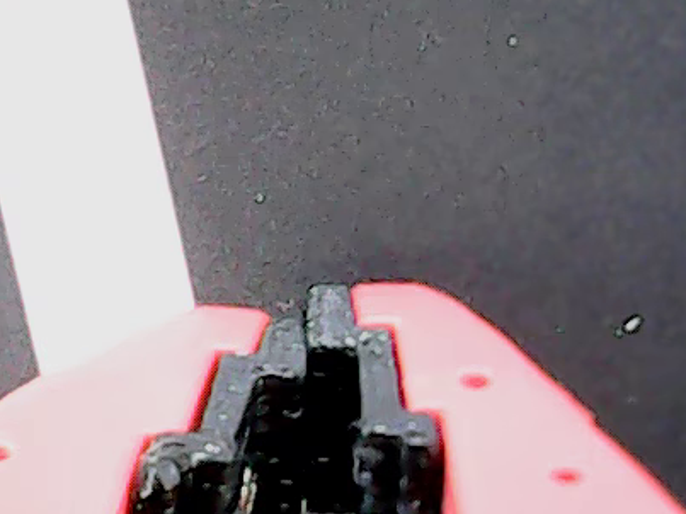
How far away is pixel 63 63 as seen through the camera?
9.3cm

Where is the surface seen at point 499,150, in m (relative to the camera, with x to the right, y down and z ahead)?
(0.013, -0.009, 0.093)

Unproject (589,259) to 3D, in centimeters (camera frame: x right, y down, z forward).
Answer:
(2.1, 0.0, 9.4)

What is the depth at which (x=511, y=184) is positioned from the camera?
93 millimetres

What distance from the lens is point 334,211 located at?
0.093 metres

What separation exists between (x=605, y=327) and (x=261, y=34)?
0.038 meters

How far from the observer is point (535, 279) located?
0.308ft

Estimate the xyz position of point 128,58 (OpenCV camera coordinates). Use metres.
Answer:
(-0.018, -0.017, 0.093)

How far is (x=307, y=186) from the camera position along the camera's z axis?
93mm

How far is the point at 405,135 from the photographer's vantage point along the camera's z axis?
93 mm

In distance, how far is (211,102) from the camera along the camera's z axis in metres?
0.093

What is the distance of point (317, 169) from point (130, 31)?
0.064 feet

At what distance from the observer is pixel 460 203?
0.093 metres

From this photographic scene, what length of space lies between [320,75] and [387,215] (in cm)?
1.3

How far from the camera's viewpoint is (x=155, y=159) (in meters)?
0.093

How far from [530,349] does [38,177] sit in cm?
4.4

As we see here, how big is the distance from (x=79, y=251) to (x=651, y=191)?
0.159ft
